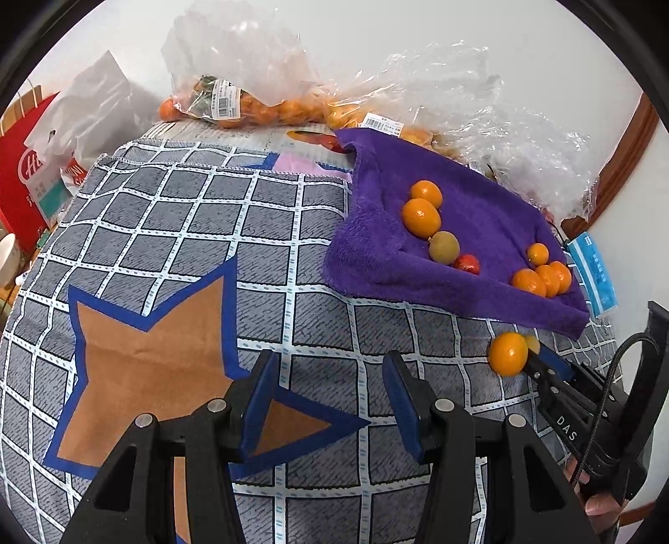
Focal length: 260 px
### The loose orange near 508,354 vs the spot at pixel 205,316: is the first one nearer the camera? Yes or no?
no

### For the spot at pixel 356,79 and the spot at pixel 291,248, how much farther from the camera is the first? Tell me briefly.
By about 9.9 cm.

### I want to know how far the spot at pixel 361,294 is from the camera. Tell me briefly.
The depth is 16.7 cm.

